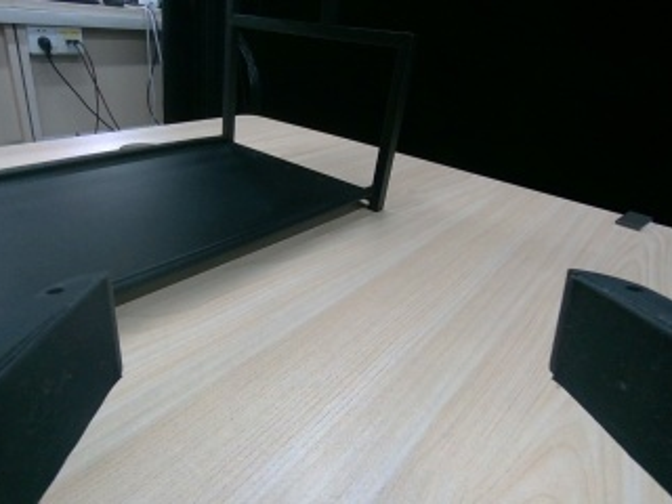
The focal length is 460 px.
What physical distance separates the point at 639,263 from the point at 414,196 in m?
0.19

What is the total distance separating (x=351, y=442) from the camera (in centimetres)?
18.0

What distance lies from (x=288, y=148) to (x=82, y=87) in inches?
51.68

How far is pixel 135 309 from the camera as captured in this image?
235 mm

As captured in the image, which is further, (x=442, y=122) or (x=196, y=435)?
(x=442, y=122)

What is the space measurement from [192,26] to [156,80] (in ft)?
1.54

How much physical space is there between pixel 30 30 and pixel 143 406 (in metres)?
1.57

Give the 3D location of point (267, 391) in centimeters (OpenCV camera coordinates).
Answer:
(-3.1, 6.2, 20.1)

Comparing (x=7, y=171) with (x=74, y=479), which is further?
(x=7, y=171)

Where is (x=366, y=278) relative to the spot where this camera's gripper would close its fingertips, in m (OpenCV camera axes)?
(0.019, 0.010, 0.189)

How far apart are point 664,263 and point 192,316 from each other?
0.37 meters

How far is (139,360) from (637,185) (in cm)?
90.3

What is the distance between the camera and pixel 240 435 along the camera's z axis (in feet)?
0.59

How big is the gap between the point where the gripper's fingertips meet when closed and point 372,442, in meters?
0.10

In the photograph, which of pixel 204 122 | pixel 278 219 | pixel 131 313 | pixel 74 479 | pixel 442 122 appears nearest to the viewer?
pixel 74 479

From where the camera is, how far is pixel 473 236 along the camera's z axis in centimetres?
38.4

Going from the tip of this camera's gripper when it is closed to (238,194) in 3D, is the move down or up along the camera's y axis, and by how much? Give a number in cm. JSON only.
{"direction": "up", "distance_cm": 5.6}

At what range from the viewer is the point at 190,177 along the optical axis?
397mm

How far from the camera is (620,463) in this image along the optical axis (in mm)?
188

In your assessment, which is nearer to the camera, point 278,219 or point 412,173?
point 278,219

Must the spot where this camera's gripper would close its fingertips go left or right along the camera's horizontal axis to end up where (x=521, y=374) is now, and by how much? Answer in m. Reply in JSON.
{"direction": "right", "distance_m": 0.090}

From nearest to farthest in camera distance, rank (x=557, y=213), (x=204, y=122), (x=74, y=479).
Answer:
(x=74, y=479) < (x=557, y=213) < (x=204, y=122)

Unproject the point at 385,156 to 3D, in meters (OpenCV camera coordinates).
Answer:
(0.038, -0.075, 0.361)

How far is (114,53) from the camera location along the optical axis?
5.059 ft

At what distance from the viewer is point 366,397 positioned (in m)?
0.20

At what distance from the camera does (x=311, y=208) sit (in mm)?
353

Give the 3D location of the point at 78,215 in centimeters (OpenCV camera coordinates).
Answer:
(-18.3, -2.6, 31.0)
